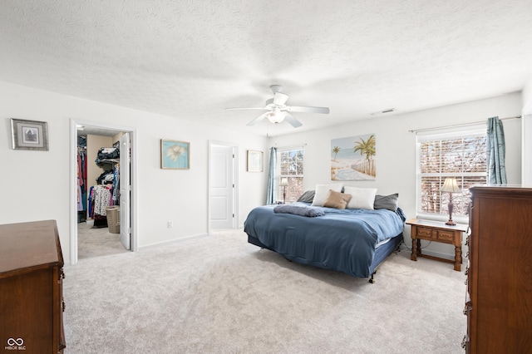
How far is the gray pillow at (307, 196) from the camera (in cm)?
484.4
